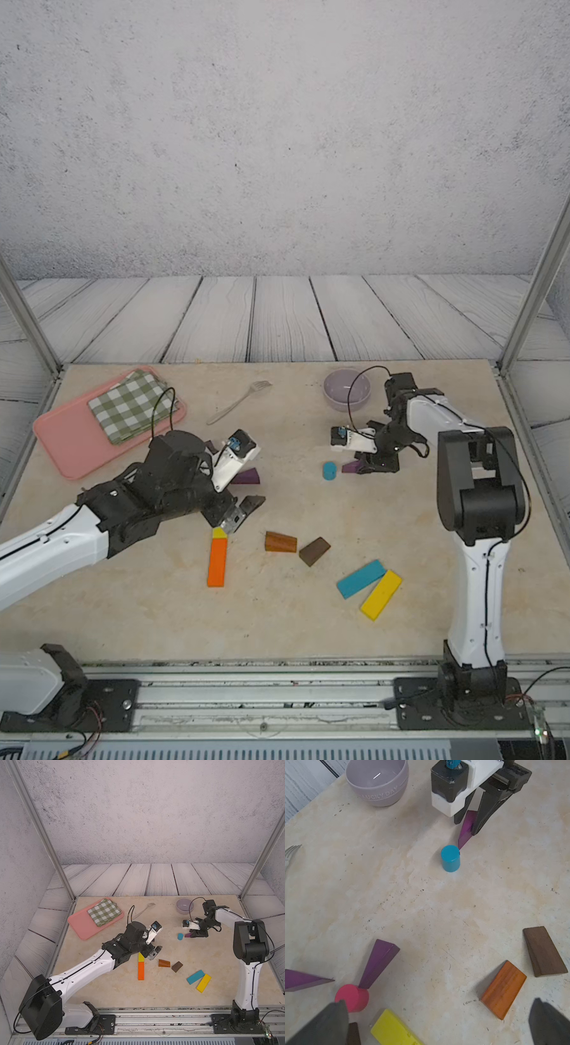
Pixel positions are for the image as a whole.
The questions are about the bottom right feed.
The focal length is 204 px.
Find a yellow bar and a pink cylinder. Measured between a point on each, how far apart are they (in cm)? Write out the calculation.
Yellow bar: at (401, 1040), depth: about 22.7 cm
Pink cylinder: at (352, 996), depth: about 23.7 cm
Gap across the image: about 7.1 cm
Depth gap = 23.7 - 22.7 = 1.0 cm
Distance = sqrt(gap across the image^2 + depth gap^2) = sqrt(7.1^2 + 1.0^2) = 7.2 cm
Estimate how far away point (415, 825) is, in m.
0.370
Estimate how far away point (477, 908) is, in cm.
29.3
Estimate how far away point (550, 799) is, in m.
0.359
